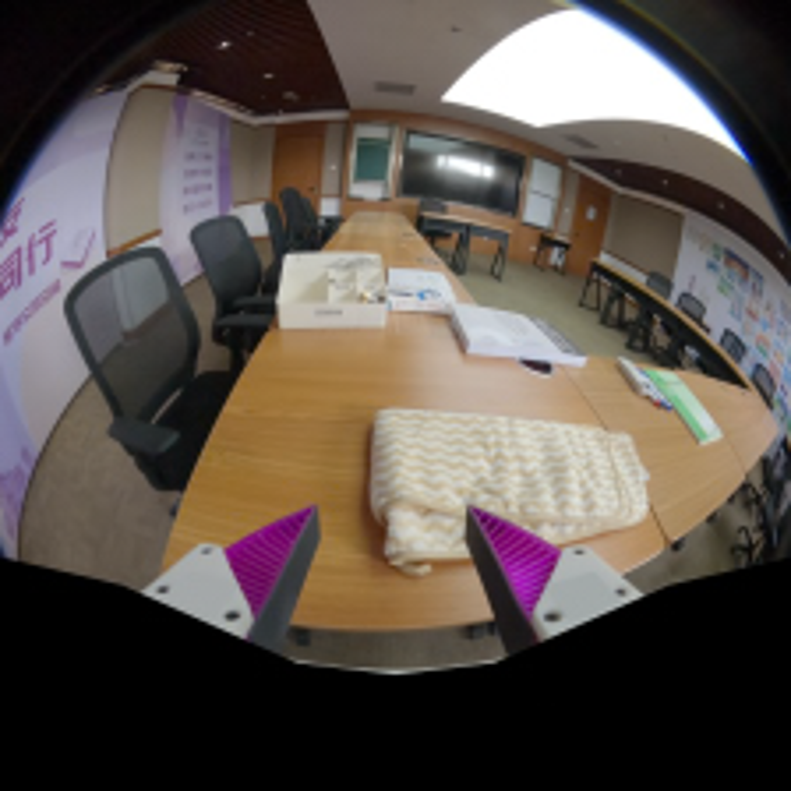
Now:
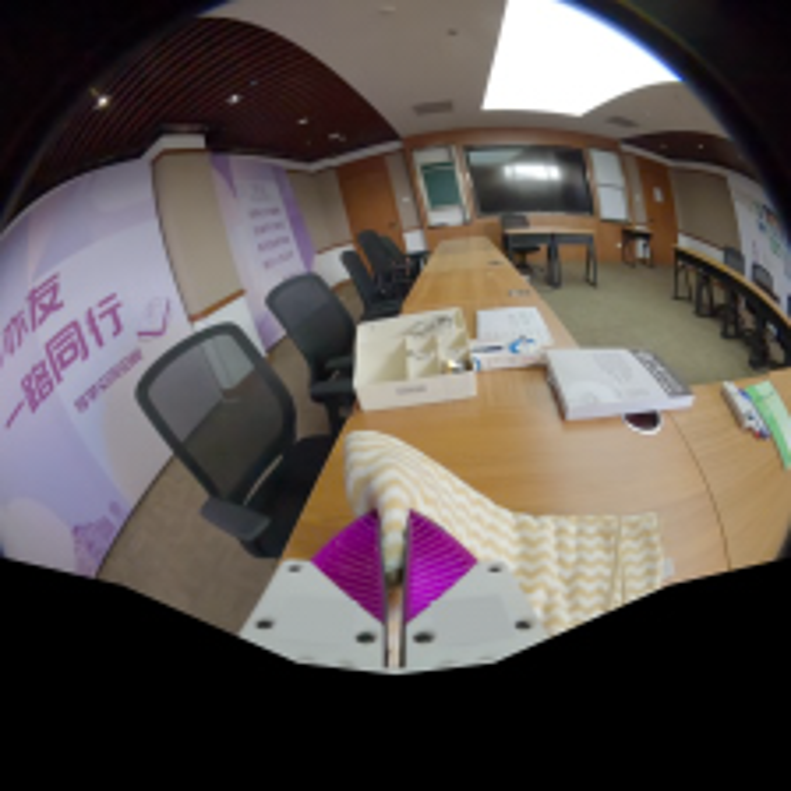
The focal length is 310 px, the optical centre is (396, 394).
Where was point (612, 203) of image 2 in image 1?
[539, 210]
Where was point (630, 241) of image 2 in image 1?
[546, 248]
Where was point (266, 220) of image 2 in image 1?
[198, 165]
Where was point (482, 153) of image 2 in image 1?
[422, 139]
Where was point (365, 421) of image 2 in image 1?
[281, 338]
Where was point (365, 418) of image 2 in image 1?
[281, 335]
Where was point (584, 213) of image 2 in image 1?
[506, 213]
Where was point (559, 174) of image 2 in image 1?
[493, 174]
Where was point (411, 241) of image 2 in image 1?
[326, 207]
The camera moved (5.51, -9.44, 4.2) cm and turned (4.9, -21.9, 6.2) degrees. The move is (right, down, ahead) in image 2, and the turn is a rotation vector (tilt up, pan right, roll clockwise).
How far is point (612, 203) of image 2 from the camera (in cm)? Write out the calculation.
Same point in image 1: (539, 210)
Lens distortion: too large to triangulate
Depth: about 378.3 cm
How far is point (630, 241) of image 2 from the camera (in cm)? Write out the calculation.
Same point in image 1: (546, 248)
Lens distortion: too large to triangulate
Depth: about 405.2 cm
